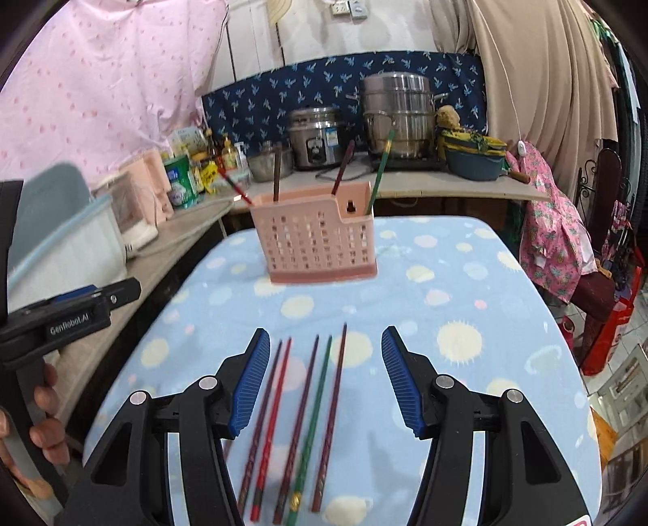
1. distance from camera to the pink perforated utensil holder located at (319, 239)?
37.2 cm
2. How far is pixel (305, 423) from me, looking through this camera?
22.6 cm
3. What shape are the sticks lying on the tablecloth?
Long, thin and straight
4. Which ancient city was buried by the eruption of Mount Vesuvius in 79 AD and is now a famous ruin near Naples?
Pompeii
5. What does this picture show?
A black gripper with blue ridged pads is open over thin coloured sticks on a table, with a pink basket and a cluttered kitchen counter behind them.
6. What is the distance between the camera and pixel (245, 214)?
80.8 cm
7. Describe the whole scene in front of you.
A table with a light blue, spotted cloth has several thin red and green sticks lying on it, and a pink perforated basket with more sticks stands behind them. Behind the table is a cluttered counter with metal pots, jars and other containers. Curtains hang above the counter, and clothing and bags are off to the right.
